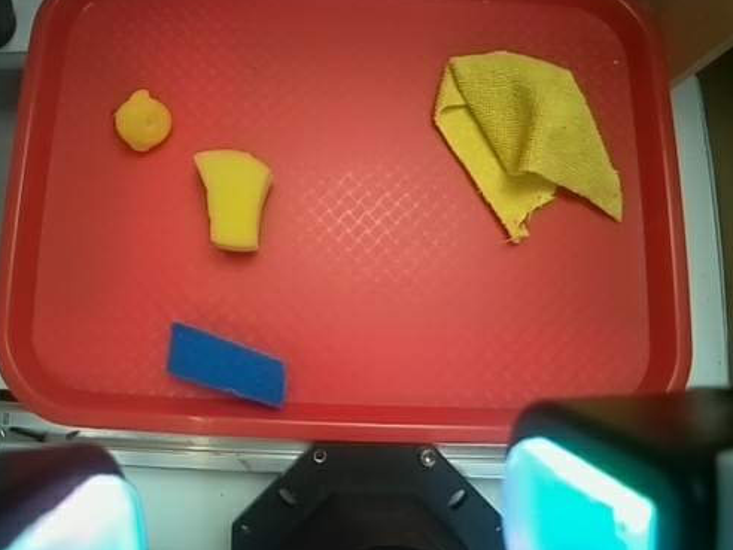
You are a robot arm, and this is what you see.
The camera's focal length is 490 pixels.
### Checking: how far is the duck seen at 145,119 from my camera right now (centimetres)? Answer in a sentence.
I'd say 28.9 centimeters.

### Say how far the tray seen at 352,403 is from point 689,21. Give it in centimetres. Tell me briefly.
Estimated: 32.3 centimeters.

### How much distance separates the camera from the tray seen at 352,403 (centimetres)? Tell me briefly.
Around 29.3 centimeters.

### Point 157,364 is how far from the camera (centimetres)? Tell me briefly.
28.4 centimeters or so.

